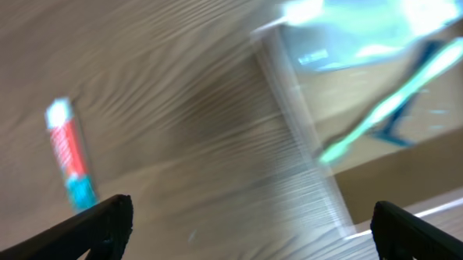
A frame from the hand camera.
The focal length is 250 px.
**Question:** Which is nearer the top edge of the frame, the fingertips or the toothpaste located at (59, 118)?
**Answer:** The toothpaste located at (59, 118).

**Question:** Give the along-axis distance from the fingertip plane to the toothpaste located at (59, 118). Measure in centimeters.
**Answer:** Approx. 19.5 centimeters.

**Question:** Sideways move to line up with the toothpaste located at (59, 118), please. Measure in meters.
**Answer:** 0.225 meters left.

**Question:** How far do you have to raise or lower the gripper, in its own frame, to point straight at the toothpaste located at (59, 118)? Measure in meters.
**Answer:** 0.056 meters down.

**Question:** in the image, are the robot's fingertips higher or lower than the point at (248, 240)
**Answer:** Higher.

